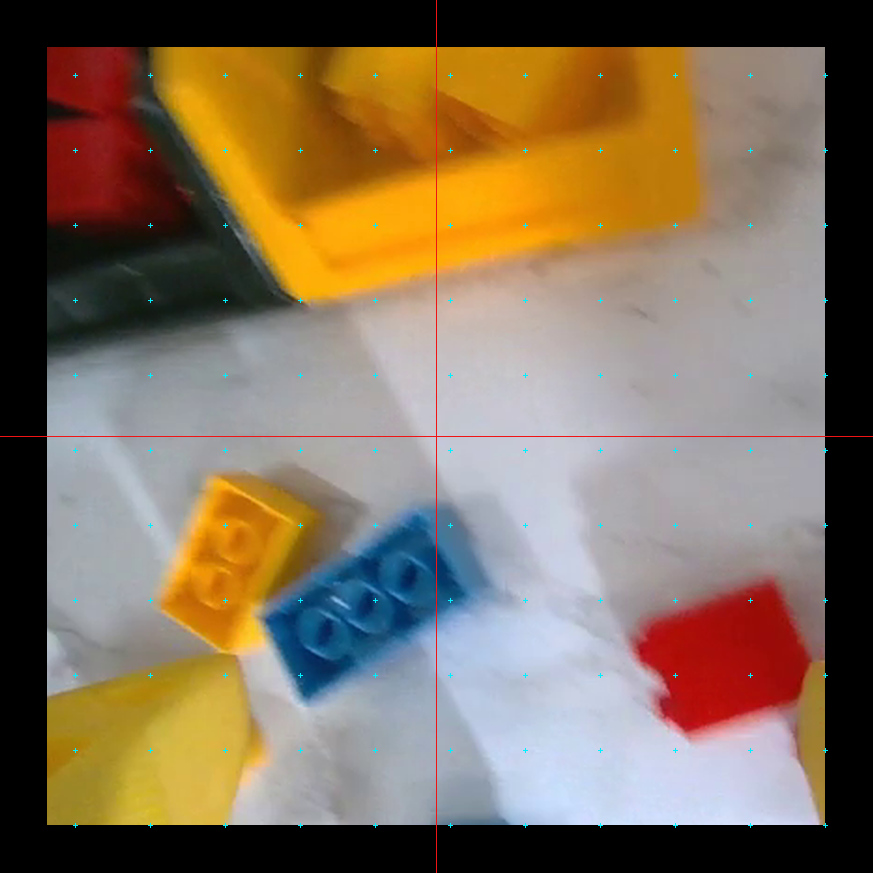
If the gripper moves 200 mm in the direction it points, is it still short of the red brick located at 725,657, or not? no
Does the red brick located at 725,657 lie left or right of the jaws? right
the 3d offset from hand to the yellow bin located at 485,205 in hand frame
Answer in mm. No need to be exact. 11 left, 41 up and 130 forward
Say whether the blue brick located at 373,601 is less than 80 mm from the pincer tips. no
